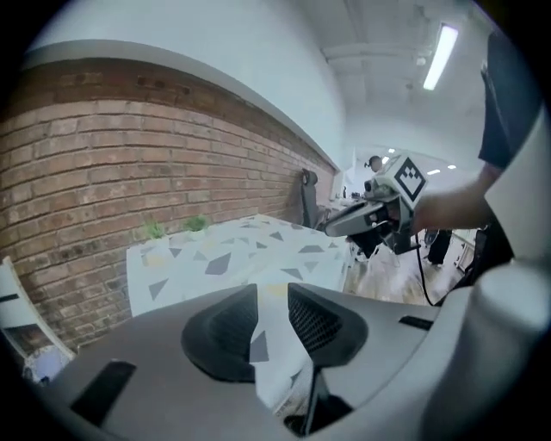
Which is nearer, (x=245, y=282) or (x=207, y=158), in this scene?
(x=245, y=282)

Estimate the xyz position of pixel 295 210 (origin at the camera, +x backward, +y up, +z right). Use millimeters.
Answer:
(-1409, 116, 256)

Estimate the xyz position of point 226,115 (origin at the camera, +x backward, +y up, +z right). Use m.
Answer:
(-0.522, 0.526, -0.227)

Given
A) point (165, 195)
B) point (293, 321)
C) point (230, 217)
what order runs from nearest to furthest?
point (293, 321), point (165, 195), point (230, 217)

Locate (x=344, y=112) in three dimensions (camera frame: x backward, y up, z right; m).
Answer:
(-2.082, 2.338, 1.552)

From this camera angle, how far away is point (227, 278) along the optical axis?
31.1 cm

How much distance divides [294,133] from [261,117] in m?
0.446

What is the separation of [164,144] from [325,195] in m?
2.492

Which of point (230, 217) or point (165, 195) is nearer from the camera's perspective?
point (165, 195)

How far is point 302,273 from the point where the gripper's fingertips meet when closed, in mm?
280

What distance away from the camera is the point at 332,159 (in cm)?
179.1

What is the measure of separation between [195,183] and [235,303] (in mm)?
585

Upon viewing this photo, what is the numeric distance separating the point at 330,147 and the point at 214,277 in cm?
195.2

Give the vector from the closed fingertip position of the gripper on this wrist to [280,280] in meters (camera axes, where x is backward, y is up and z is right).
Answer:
(-0.216, -0.104, 0.013)

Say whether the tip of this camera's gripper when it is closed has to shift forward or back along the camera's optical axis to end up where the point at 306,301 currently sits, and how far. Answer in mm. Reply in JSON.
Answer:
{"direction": "back", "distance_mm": 23}

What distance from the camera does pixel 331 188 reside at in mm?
2740

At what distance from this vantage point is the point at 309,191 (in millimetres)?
1247

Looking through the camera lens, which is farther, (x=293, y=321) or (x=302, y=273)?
(x=302, y=273)

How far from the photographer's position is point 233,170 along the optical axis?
66.3cm

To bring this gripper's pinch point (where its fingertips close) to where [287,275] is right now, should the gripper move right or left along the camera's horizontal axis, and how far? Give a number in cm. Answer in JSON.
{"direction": "right", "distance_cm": 3.3}

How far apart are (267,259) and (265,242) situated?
0.398 ft

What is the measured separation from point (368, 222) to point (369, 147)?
11.041 feet

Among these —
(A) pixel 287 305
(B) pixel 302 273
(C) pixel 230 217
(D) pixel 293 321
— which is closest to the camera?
(D) pixel 293 321

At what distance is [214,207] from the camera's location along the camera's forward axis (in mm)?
629

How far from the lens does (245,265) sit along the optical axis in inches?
14.67

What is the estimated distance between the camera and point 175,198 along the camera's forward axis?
460 millimetres

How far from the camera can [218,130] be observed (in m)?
0.519
